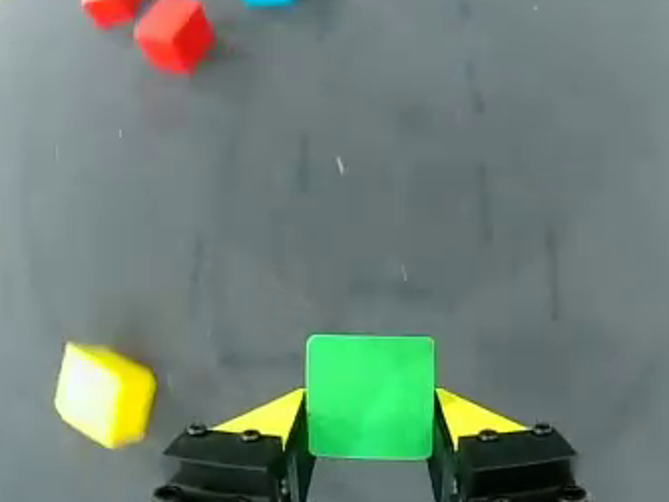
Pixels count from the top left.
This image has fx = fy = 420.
Before I do anything, I need to know how wide the green cube at pixel x=369, y=385 is. No need to be exact.
=> roughly 0.03 meters
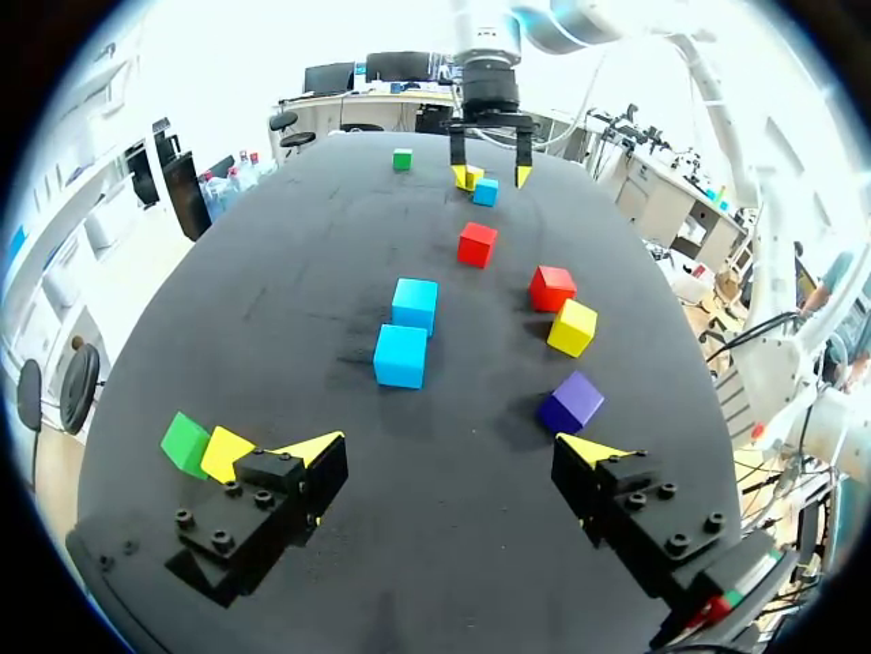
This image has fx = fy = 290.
Before I do anything, I need to know how wide the blue cube at pixel x=400, y=350 is. No need to be exact.
=> roughly 0.03 meters
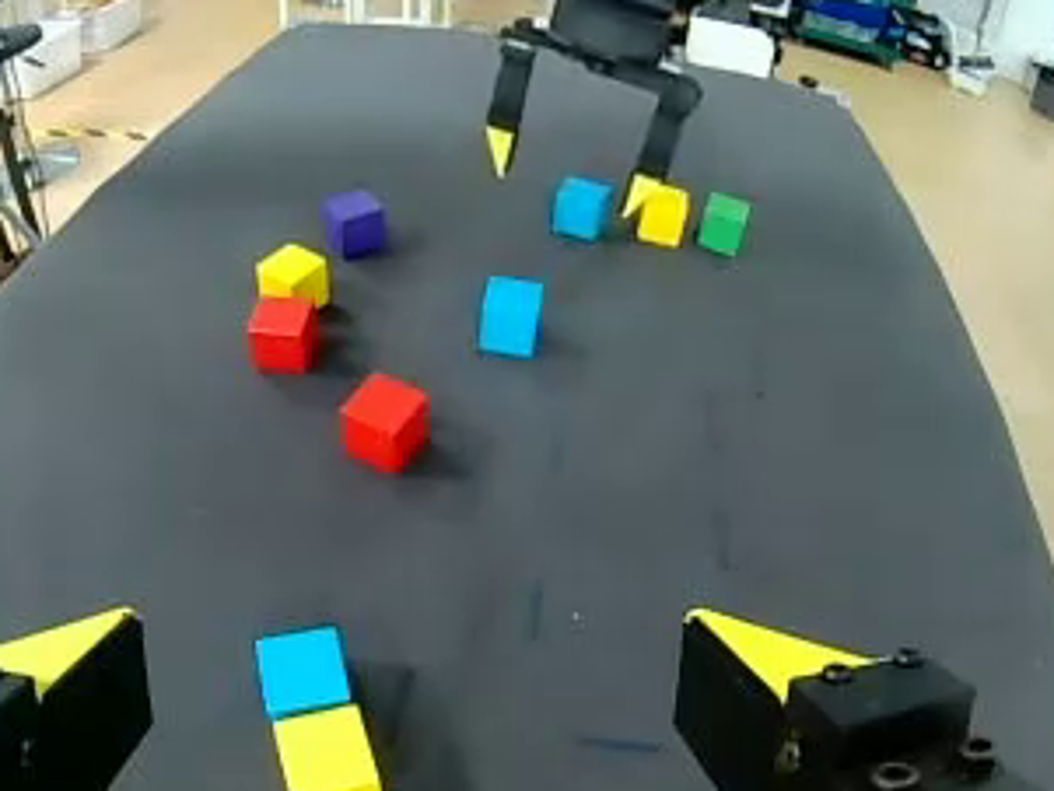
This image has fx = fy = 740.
Before I do anything, I need to know how wide the red cube at pixel x=390, y=414 is. No need to be exact.
=> roughly 0.04 meters
